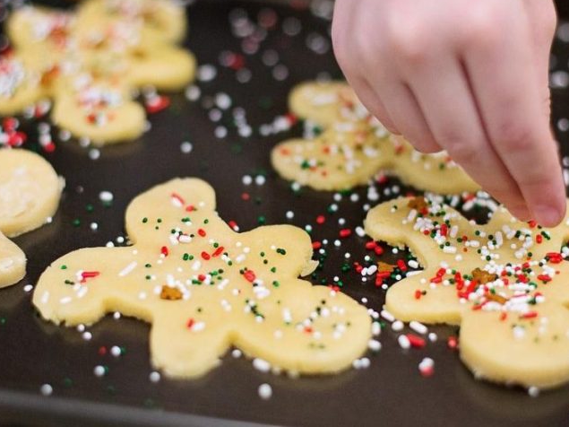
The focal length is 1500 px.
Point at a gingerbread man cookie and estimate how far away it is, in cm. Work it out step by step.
Location: (210, 289)
Edge pixels: (58, 258), (369, 325)
Size in the image = √((369 - 58)² + (325 - 258)²) = 318 px
Actual size ≈ 8.8 cm
Distance from the camera = focal length · actual size / size in the image = 1500 · 8.8 / 318 = 41.5 cm
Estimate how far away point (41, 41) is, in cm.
53.4
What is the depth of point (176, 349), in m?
0.397
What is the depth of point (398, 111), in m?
0.395
